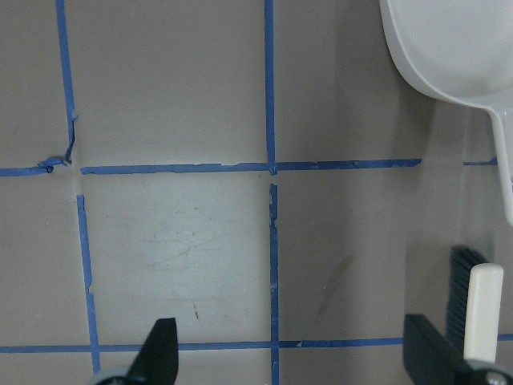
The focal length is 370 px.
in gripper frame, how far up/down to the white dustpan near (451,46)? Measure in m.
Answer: Move the gripper 0.199 m up.
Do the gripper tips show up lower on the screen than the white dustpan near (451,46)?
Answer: Yes.
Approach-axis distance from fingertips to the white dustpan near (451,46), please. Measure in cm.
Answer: Roughly 30.2 cm ahead of the tips.
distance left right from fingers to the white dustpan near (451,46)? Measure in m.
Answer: 0.212 m right, approximately.
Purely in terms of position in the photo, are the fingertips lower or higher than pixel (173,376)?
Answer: In the photo, the fingertips appear higher than pixel (173,376).
